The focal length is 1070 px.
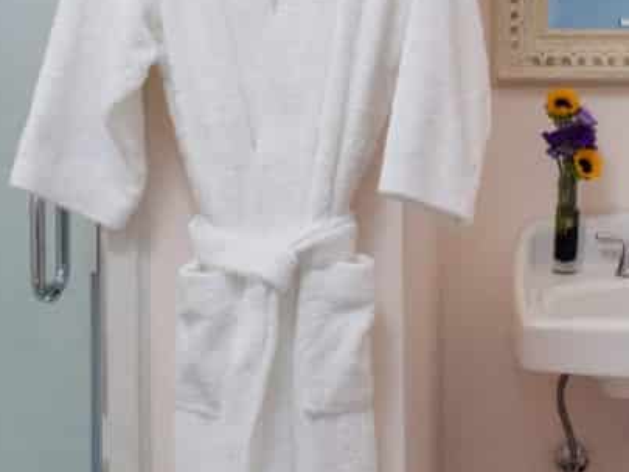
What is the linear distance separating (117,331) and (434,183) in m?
0.51

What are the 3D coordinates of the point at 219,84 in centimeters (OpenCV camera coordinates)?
(-12, -20, 142)

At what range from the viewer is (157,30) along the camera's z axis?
4.82 feet

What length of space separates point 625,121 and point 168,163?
898 mm

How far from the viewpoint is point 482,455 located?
2.07 metres

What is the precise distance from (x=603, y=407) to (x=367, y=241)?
2.54 feet

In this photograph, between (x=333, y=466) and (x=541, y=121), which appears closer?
(x=333, y=466)

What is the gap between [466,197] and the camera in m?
1.39

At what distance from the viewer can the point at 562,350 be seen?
5.31ft

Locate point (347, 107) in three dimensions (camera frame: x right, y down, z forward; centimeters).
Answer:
(5, -17, 140)

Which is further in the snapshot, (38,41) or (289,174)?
(38,41)

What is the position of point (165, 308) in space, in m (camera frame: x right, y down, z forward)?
(-0.20, 0.10, 1.56)

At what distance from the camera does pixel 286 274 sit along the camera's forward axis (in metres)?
1.39

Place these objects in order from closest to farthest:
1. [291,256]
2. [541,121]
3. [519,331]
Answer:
1. [291,256]
2. [519,331]
3. [541,121]

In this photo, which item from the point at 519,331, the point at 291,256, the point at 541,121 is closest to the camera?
the point at 291,256

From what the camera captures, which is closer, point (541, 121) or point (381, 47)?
point (381, 47)

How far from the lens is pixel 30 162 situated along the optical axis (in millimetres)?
1459

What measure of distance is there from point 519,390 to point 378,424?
2.01 feet

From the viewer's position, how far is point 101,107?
56.9 inches

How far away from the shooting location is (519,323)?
169 centimetres

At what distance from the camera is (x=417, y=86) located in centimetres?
136

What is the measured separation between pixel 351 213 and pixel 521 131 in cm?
67

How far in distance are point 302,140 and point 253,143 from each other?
0.22 ft
